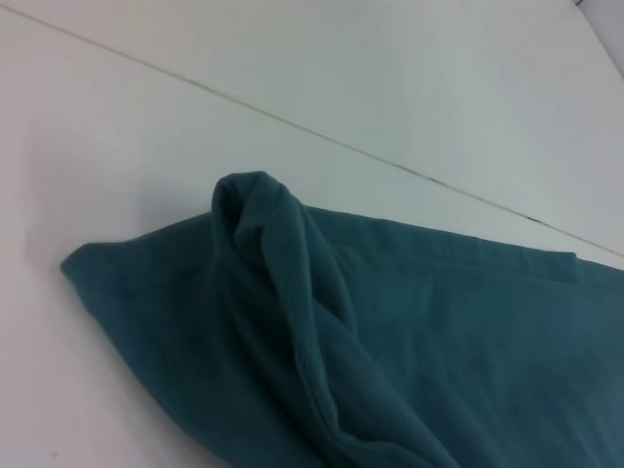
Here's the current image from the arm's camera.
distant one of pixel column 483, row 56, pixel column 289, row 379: Pixel column 483, row 56.
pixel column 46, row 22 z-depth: 0.26 m.
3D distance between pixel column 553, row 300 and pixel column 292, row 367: 0.24 m.
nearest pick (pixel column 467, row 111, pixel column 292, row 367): Pixel column 292, row 367.
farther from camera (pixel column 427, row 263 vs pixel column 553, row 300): Pixel column 553, row 300.
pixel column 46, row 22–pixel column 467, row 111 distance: 0.33 m.
